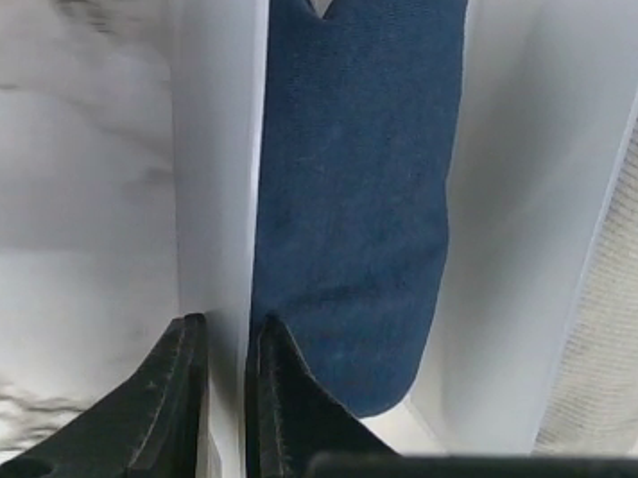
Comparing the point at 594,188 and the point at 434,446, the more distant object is the point at 434,446.
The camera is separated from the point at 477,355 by 197 millimeters.
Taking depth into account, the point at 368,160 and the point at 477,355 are 82 millimeters apart.
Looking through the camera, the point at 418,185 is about 147 millimeters away.
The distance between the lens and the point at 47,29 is 133 millimeters.
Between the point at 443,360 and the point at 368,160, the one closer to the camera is the point at 368,160.
